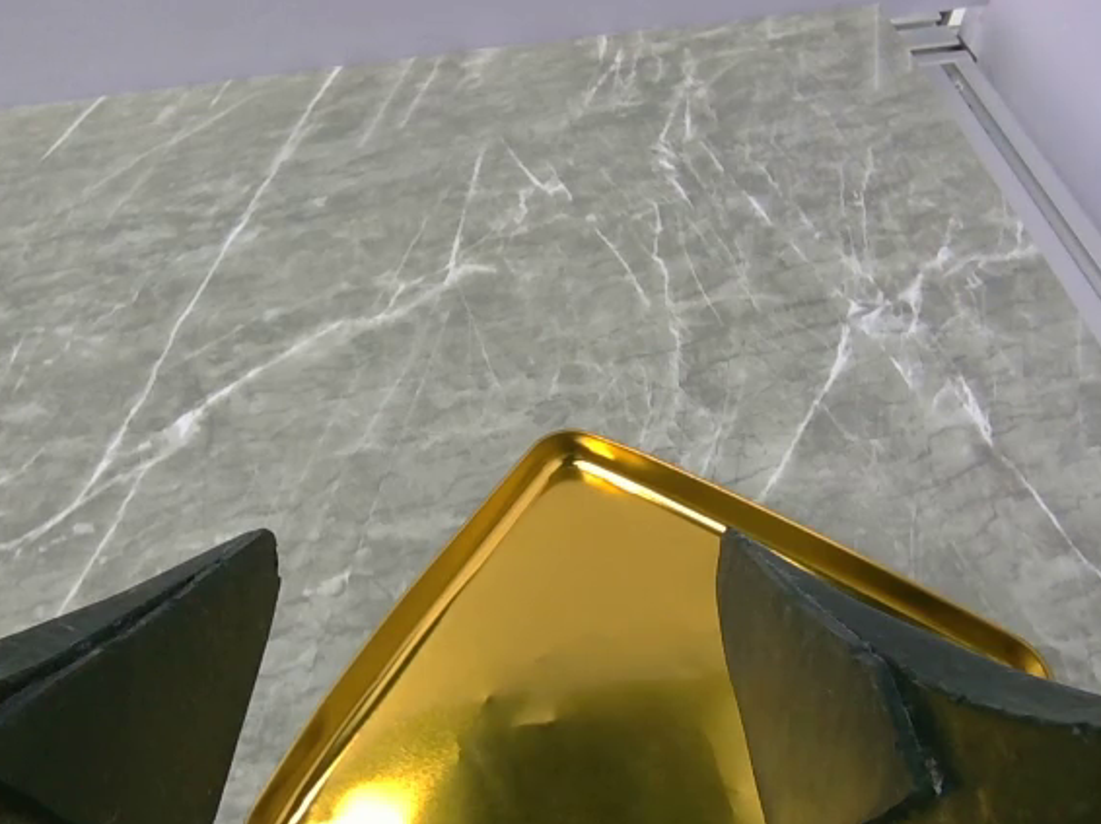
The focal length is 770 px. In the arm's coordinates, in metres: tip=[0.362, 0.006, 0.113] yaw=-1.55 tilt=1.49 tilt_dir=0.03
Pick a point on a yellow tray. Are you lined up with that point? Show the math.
Yellow tray: at (524, 762)
Spot straight below the gripper: (540, 712)
Offset right in the image ≈ -0.005 m
Offset up in the image ≈ -0.015 m
Image right, in the arm's axes = (cos(yaw), sin(yaw)) = (cos(-1.55), sin(-1.55)) = (0.021, -1.000)
Image up, in the arm's axes = (-sin(yaw), cos(yaw)) = (1.000, 0.021)
Move = offset right × image right + offset up × image up = -0.005 × (0.021, -1.000) + (-0.015) × (1.000, 0.021) = (-0.015, 0.005) m
New position = tip + move = (0.362, 0.006) + (-0.015, 0.005) = (0.347, 0.011) m
Distance to move = √((-0.015)² + 0.005²) = 0.016 m
Lined up (within 0.02 m)? 0.016 < 0.02, so yes
